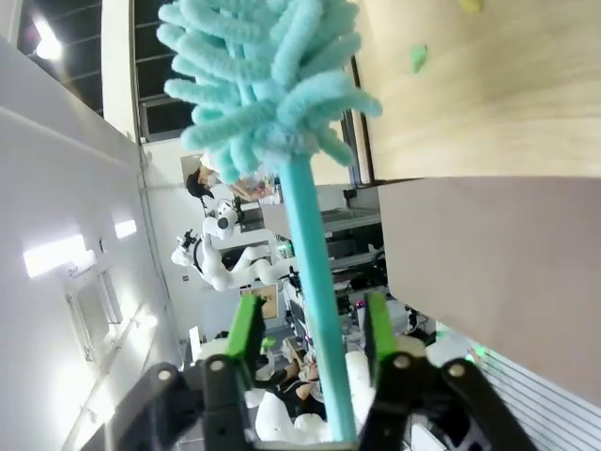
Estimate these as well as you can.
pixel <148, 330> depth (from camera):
4.19 metres.
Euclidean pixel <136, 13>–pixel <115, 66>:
1.24 metres.
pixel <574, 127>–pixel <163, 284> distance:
6.35 metres.
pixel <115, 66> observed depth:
4.75 metres.
